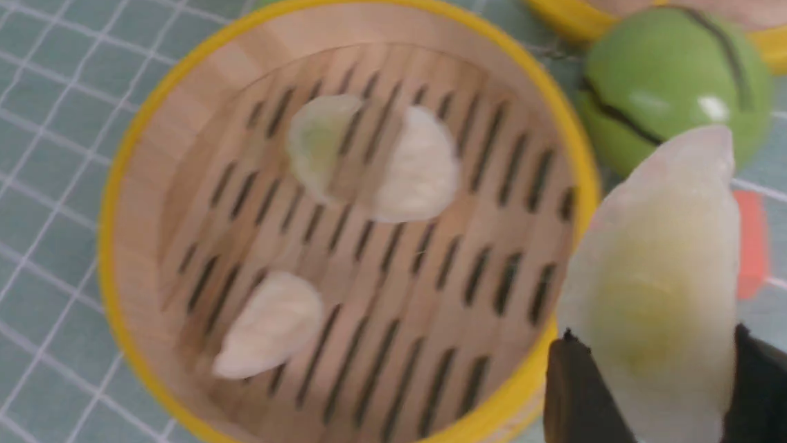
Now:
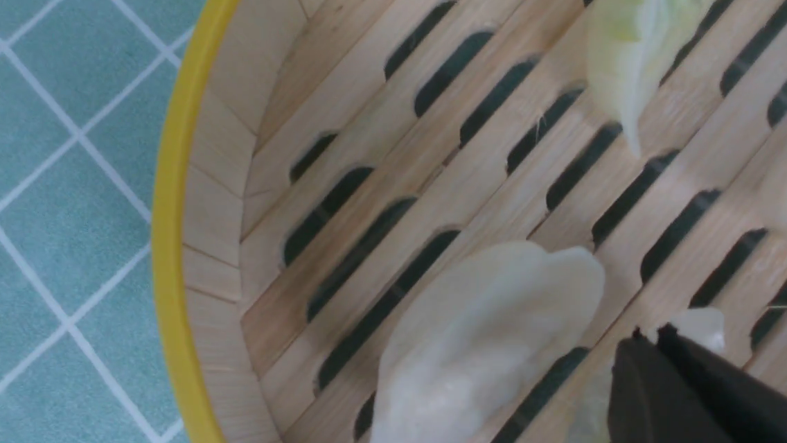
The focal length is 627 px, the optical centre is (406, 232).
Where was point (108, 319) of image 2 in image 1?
[106, 414]
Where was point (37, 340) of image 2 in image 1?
[71, 440]
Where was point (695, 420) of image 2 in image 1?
on the gripper
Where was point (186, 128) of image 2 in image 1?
[104, 288]
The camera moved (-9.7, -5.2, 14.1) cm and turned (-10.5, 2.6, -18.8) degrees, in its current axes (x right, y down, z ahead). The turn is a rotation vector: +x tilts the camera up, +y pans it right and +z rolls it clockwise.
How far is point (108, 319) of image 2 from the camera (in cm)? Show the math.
Match in image 1: (106, 414)
Lens distortion: small
Corrected for the turn = (106, 414) rotated by (10.5, -2.6, 18.8) degrees = (53, 190)
Shift in y = 190 − 319 = -129 px
Pixels from centre = 190 − 232 = -42 px
Depth = (focal length × move down − pixels from centre × move ahead) ÷ shift = (627 × (-5.2) − (-42) × 14.1) ÷ (-129) = (-3260.4 − (-592.2)) ÷ (-129) = -2668.2 ÷ (-129) = 20.7 cm
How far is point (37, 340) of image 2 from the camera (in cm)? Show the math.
Match in image 1: (71, 440)
Lens distortion: small
Corrected for the turn = (71, 440) rotated by (10.5, -2.6, 18.8) degrees = (12, 203)
Shift in y = 203 − 340 = -137 px
Pixels from centre = 203 − 232 = -29 px
Depth = (focal length × move down − pixels from centre × move ahead) ÷ shift = (627 × (-5.2) − (-29) × 14.1) ÷ (-137) = (-3260.4 − (-408.9)) ÷ (-137) = -2851.5 ÷ (-137) = 20.8 cm
